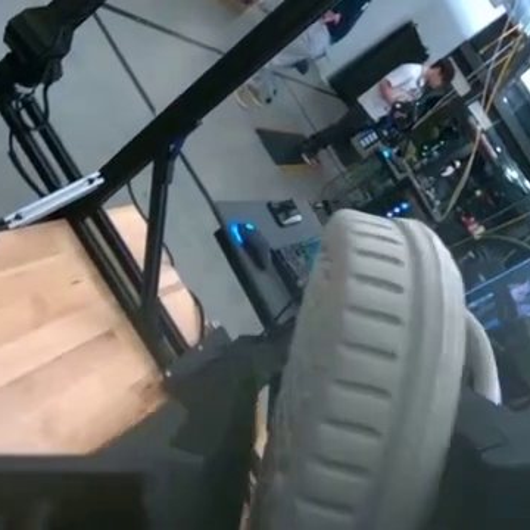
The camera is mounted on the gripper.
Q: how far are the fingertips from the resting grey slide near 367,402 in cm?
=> Around 4.0 centimetres
